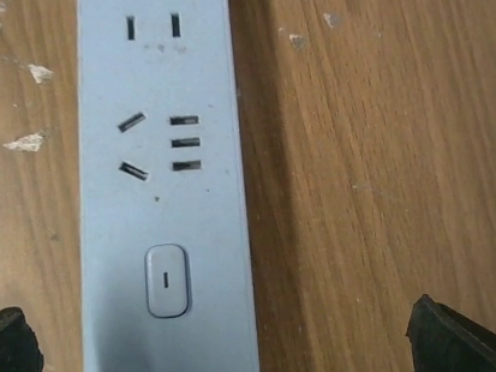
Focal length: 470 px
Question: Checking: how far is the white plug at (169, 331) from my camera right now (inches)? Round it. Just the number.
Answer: 5

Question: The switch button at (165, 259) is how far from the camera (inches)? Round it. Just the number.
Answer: 5

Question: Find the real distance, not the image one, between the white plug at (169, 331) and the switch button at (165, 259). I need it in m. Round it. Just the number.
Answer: 0.02

